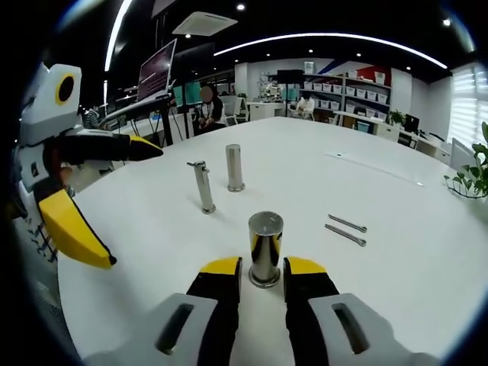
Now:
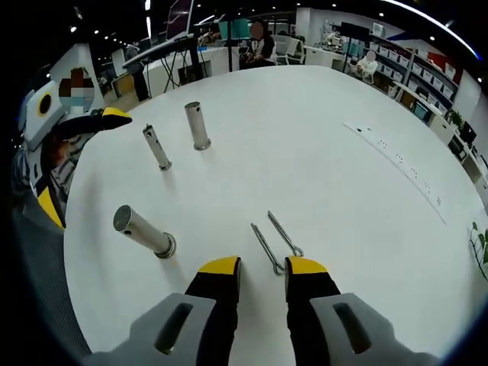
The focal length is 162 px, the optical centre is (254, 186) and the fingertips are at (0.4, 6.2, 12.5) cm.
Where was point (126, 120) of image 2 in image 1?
[156, 151]
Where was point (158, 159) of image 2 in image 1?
[204, 201]
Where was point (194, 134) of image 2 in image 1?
[230, 175]
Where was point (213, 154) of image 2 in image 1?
[252, 193]
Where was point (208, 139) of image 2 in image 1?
[240, 182]
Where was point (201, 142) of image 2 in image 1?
[238, 183]
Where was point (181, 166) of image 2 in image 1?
[227, 207]
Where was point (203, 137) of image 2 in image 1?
[239, 178]
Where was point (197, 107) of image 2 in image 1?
[236, 148]
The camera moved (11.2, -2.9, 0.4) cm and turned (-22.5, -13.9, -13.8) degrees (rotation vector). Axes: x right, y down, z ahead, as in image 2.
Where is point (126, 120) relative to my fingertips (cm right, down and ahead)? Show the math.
In image 1: (156, 151)
Lens distortion: too large to triangulate
Depth ≈ 14.7 cm
Right of the camera ≈ -16.6 cm
Down from the camera ≈ -8.6 cm
Offset = (right, down, depth) − fingertips = (-16.6, -8.6, 14.7) − (0.4, 6.2, 12.5) = (-17.0, -14.8, 2.2) cm
Would closing now pinch that exact spot? no
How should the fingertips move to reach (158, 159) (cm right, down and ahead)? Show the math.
In image 1: (204, 201)
Lens distortion: too large to triangulate
Depth ≈ 17.5 cm
Right of the camera ≈ -11.9 cm
Down from the camera ≈ -3.4 cm
Offset = (right, down, depth) − fingertips = (-11.9, -3.4, 17.5) − (0.4, 6.2, 12.5) = (-12.3, -9.6, 5.0) cm
Would closing now pinch that exact spot? no
